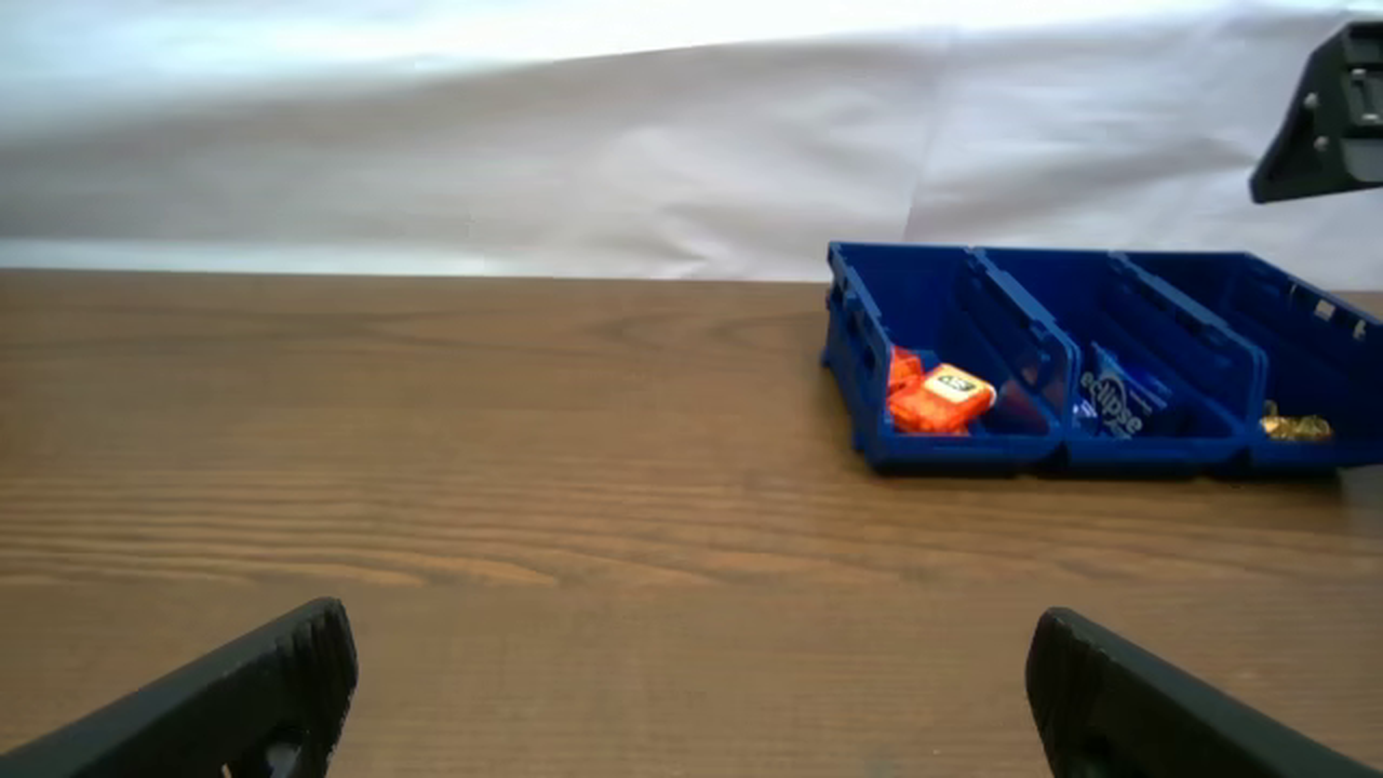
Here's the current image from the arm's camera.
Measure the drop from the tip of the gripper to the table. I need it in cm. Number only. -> 16.8
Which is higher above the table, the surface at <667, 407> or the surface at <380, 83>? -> surface at <380, 83>
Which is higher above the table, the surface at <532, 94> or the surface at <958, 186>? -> surface at <532, 94>
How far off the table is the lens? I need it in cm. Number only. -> 24.9
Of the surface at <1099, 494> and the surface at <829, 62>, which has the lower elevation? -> surface at <1099, 494>
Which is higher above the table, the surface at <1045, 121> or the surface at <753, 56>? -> surface at <753, 56>
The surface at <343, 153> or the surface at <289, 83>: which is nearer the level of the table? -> surface at <343, 153>
